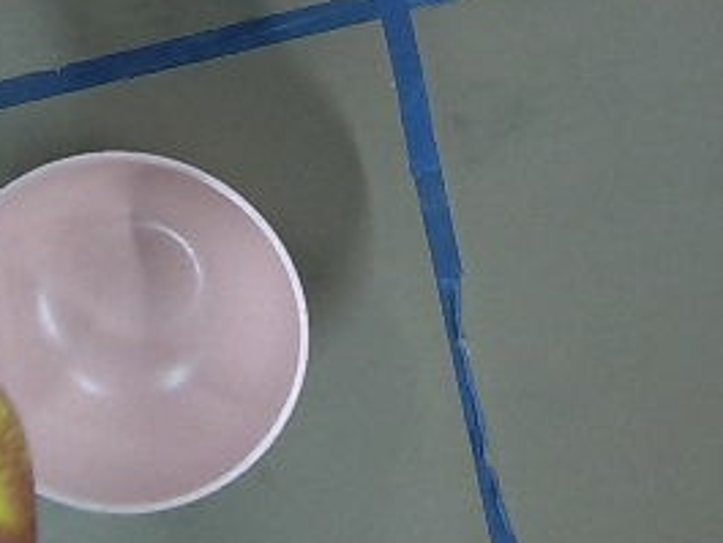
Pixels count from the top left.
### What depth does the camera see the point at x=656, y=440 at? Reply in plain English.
In camera coordinates, the point at x=656, y=440 has a depth of 483 millimetres.

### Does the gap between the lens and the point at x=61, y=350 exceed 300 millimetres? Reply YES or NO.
YES.

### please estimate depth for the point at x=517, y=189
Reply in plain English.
The point at x=517, y=189 is at a depth of 453 millimetres.

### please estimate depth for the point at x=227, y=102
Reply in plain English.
Looking through the camera, the point at x=227, y=102 is about 437 millimetres away.

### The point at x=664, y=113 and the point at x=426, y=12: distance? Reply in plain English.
The direct distance between the point at x=664, y=113 and the point at x=426, y=12 works out to 90 millimetres.

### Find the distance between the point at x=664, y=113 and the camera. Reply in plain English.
The point at x=664, y=113 lies at roughly 448 millimetres from the camera.

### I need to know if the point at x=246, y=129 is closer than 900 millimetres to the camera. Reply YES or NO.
YES.

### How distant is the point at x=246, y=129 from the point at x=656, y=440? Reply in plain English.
The vector from the point at x=656, y=440 to the point at x=246, y=129 has a length of 188 millimetres.

